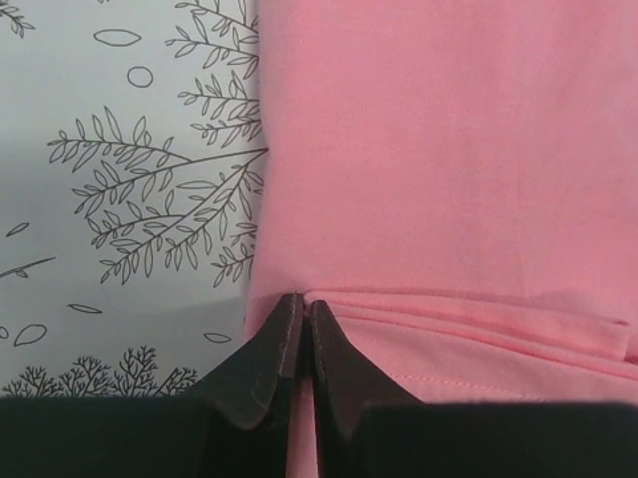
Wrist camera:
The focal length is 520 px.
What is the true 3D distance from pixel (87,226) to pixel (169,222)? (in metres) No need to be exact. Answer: In the real scene, pixel (87,226) and pixel (169,222) are separated by 0.02 meters, point to point.
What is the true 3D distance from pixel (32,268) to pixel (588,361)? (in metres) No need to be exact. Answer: Straight-line distance, pixel (32,268) to pixel (588,361): 0.18 meters.
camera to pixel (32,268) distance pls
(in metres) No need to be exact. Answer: From the look of it, pixel (32,268) is 0.13 meters from the camera.
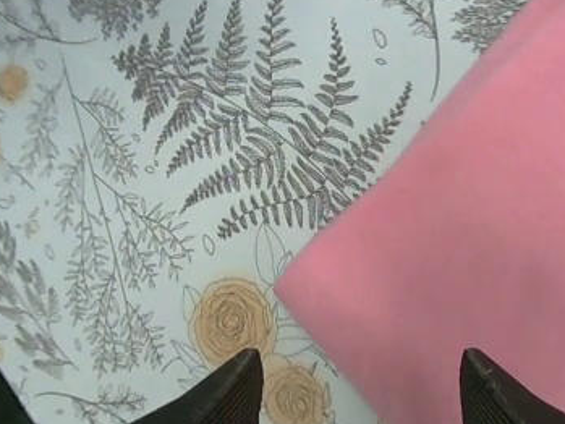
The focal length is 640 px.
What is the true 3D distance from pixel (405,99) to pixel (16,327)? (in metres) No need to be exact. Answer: In the real scene, pixel (405,99) and pixel (16,327) are separated by 0.22 meters, point to point.
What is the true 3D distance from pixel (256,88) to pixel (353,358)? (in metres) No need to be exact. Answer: Straight-line distance, pixel (256,88) to pixel (353,358): 0.12 meters.
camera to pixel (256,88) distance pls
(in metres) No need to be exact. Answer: From the look of it, pixel (256,88) is 0.27 meters from the camera.
